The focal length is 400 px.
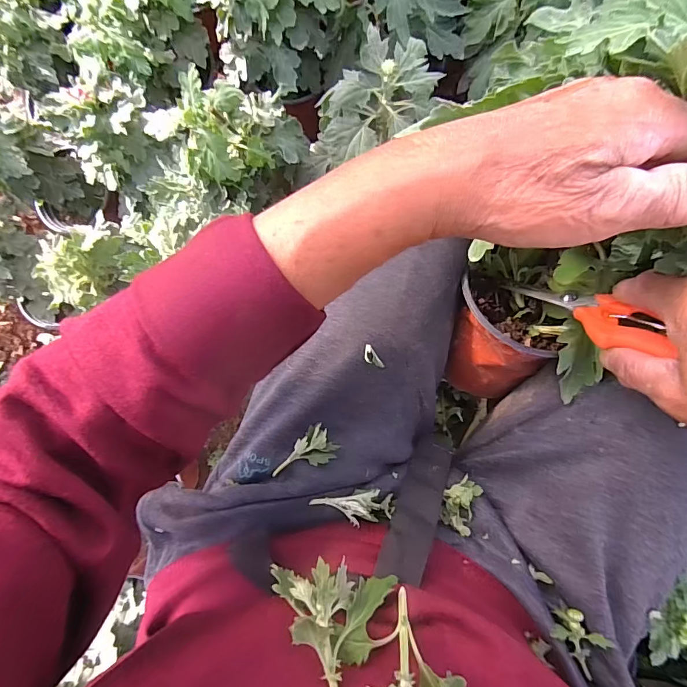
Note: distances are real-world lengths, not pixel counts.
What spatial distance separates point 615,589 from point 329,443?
0.219 metres

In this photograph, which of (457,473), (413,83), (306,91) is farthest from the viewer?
(306,91)

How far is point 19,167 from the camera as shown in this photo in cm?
49.5

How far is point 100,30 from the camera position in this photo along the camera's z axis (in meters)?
0.493

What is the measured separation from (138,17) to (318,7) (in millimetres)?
239

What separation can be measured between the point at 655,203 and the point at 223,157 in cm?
39.1

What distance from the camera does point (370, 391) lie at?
0.306 m

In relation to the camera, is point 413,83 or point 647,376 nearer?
point 647,376

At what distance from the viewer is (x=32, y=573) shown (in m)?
0.160

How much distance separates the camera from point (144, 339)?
0.563 ft

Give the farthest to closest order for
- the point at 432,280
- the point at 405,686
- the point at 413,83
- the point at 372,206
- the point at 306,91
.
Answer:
the point at 306,91 → the point at 413,83 → the point at 432,280 → the point at 405,686 → the point at 372,206

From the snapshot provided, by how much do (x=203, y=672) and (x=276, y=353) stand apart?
5.83 inches

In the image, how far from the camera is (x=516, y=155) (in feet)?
0.486

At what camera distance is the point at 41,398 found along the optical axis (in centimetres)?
17.2

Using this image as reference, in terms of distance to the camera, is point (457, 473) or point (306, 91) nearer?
point (457, 473)

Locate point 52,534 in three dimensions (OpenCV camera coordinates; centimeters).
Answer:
(-12.4, 8.1, 17.3)

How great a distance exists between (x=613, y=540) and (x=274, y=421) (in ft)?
0.823

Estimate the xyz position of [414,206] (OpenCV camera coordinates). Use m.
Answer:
(0.027, -0.052, 0.154)

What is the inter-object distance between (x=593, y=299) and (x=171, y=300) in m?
0.269

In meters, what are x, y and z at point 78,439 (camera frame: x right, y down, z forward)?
(-0.115, 0.042, 0.175)

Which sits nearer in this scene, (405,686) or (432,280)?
(405,686)

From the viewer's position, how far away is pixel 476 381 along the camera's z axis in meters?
0.364

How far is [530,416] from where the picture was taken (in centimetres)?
32.8
